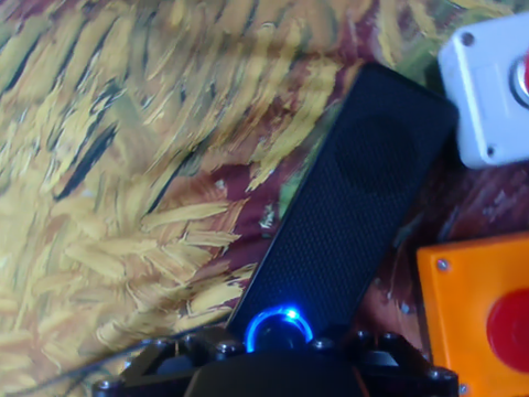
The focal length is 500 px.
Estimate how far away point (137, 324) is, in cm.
32.8
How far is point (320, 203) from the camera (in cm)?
27.1
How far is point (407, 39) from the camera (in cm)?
32.5
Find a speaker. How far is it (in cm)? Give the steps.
Position in the image: (392, 128)
Edge pixels: (296, 197), (389, 247)
Size in pixels = sqrt((389 - 296)**2 + (247 - 197)**2) = 106 px
Real size ~ 5.7 cm
Depth = focal length * real size / size in pixels = 500 * 5.7 / 106 = 26.9 cm
